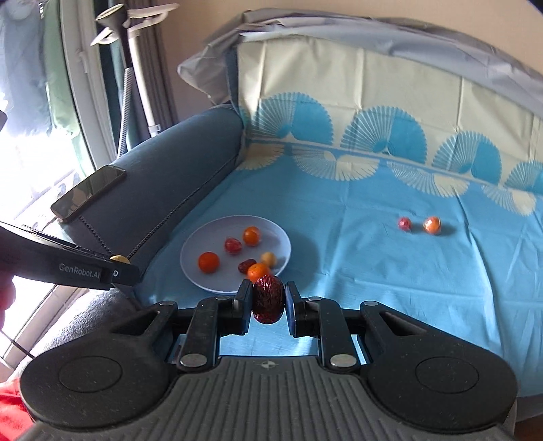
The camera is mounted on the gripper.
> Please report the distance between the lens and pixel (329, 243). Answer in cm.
48.4
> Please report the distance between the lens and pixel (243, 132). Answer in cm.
79.0
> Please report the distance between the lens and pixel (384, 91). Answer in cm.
61.8
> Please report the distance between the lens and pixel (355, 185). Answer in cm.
63.9
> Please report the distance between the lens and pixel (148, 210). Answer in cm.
46.2
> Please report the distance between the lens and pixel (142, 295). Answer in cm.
40.0
